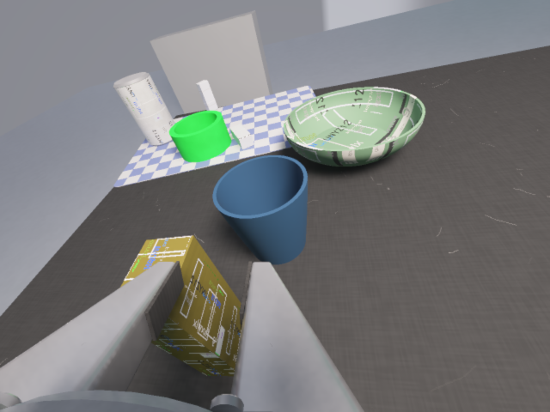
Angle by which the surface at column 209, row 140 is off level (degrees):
90
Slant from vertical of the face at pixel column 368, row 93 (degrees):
11
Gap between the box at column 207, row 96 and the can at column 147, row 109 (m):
0.091
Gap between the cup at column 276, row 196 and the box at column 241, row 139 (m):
0.177
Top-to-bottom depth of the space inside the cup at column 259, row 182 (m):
0.077
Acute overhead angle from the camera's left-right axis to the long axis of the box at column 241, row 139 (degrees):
65
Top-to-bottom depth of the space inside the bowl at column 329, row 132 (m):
0.041
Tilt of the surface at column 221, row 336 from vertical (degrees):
0
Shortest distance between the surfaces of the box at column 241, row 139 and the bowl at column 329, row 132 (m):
0.074
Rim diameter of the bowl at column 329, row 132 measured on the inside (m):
0.167
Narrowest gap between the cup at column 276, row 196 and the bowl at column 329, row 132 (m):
0.061
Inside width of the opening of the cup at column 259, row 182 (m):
0.074
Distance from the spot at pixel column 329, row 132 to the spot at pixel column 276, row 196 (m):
0.178
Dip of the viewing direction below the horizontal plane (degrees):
42
